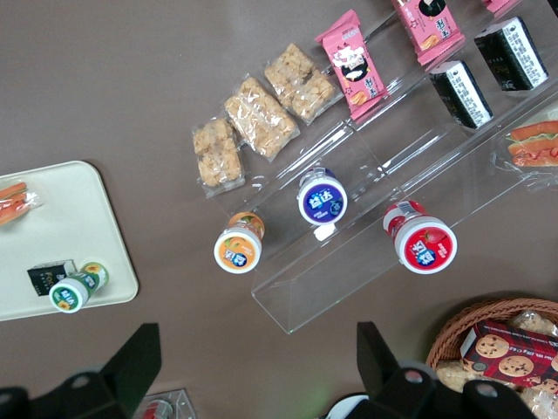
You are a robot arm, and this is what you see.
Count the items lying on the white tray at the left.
There are three items on the white tray.
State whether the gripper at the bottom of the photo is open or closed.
It is open.
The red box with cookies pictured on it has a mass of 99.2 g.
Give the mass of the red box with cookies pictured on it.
The red box has a mass of 99.2 g.
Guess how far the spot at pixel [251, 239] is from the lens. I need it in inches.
about 15.5 in
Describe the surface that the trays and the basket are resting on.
They are resting on a plain grey-brown surface.
